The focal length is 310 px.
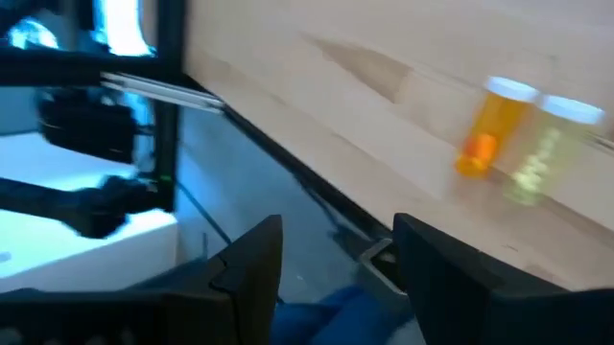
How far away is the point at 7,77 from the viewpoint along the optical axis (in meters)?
0.34

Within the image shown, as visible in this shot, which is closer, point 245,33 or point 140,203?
point 245,33

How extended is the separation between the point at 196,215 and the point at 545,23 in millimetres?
554

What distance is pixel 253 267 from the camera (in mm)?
69

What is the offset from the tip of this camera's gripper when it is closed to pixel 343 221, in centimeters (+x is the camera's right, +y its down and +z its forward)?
(2.1, 3.1, 20.8)

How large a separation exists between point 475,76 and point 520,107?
38mm

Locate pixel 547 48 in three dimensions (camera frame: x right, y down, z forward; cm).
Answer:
(13.8, -7.3, 18.1)

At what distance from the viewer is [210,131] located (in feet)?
1.55

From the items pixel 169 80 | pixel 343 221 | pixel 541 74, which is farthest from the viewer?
pixel 169 80

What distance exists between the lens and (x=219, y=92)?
17.05 inches

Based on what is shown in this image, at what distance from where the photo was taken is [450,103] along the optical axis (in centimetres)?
22.5

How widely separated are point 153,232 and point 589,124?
35.82 inches

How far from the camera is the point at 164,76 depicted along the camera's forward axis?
467 mm

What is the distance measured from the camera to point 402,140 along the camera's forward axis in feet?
0.84

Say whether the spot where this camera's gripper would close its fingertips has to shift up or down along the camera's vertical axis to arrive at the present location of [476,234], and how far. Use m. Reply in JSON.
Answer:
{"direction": "down", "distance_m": 0.027}

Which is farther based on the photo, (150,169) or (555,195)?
(150,169)

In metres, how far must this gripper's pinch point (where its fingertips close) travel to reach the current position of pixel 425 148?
0.16

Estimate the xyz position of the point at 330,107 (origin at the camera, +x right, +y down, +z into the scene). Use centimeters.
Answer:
(1.7, -6.4, 30.3)

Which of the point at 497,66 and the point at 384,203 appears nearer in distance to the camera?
the point at 497,66

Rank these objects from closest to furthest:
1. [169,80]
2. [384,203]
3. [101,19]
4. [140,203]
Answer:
[384,203] < [169,80] < [140,203] < [101,19]

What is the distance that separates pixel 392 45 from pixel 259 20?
17.4cm

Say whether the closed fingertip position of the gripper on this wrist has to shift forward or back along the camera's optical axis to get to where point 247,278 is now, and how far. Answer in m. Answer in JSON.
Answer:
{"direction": "back", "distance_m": 0.044}

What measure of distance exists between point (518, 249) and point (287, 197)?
0.781ft

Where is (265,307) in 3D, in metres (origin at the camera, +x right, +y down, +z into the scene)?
(-0.012, 0.035, 0.080)

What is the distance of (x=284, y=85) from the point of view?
0.34 m

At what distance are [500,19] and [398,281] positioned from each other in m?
0.19

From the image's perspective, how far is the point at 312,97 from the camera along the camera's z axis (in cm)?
31.6
